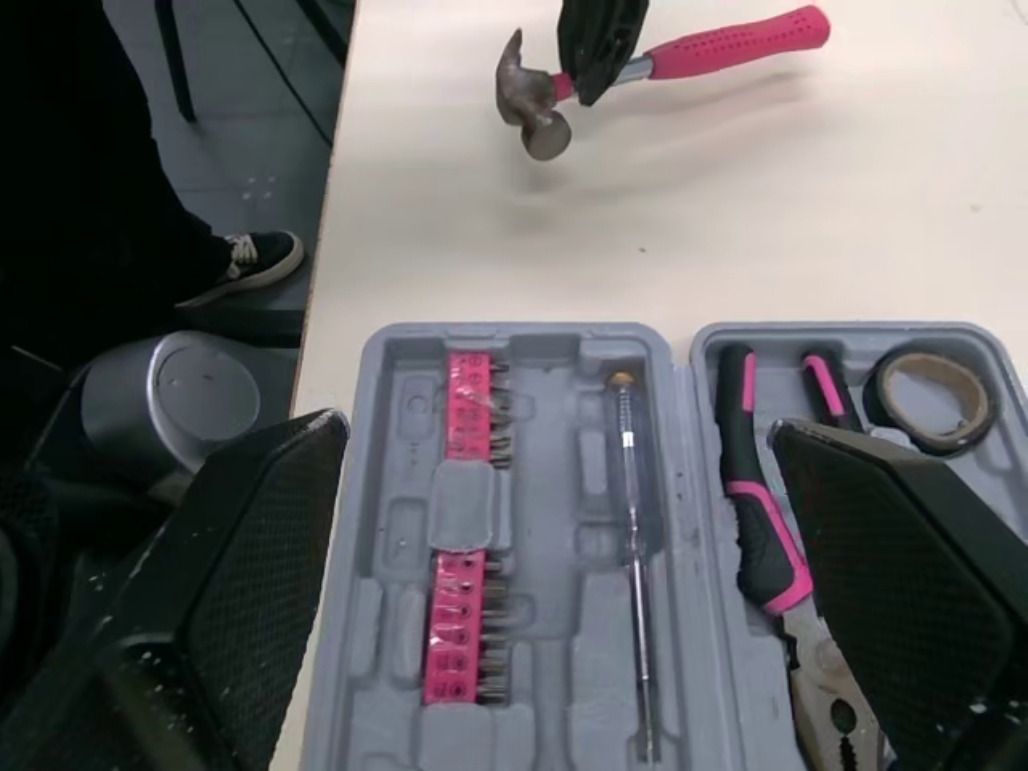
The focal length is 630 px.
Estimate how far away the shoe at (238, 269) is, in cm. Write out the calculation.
Real span ≈ 9.1 cm
Edge pixels: (229, 237), (244, 290)
Apparent span = sqrt((244 - 229)^2 + (290 - 237)^2) = 55 px
Depth = focal length * real span / apparent span = 630 * 9.1 / 55 = 104.2 cm
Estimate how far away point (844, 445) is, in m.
0.082
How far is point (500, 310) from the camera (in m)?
0.276
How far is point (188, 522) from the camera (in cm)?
6.2
